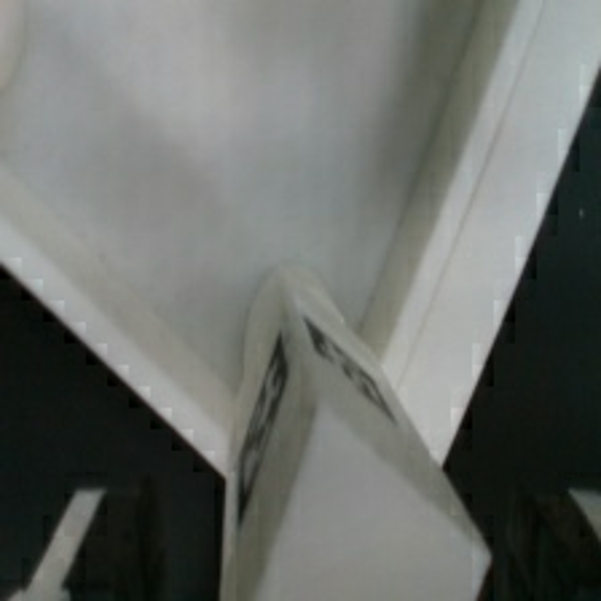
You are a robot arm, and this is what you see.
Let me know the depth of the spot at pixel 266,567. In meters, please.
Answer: 0.060
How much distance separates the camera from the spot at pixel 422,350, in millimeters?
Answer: 127
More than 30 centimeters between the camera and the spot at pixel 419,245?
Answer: No
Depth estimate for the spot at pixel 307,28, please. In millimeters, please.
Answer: 138
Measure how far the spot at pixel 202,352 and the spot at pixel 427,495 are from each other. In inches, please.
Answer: 3.9
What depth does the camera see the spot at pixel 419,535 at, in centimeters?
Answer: 6.3
